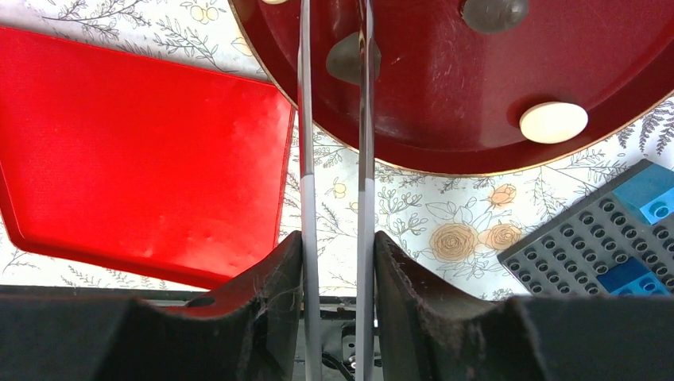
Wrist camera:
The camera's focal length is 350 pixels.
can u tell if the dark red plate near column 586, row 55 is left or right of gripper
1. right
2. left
1

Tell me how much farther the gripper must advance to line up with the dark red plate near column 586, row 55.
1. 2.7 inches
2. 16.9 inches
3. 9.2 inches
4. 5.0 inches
4

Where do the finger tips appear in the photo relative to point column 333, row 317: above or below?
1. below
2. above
2

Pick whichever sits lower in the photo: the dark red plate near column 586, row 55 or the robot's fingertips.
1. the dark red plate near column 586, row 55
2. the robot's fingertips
2

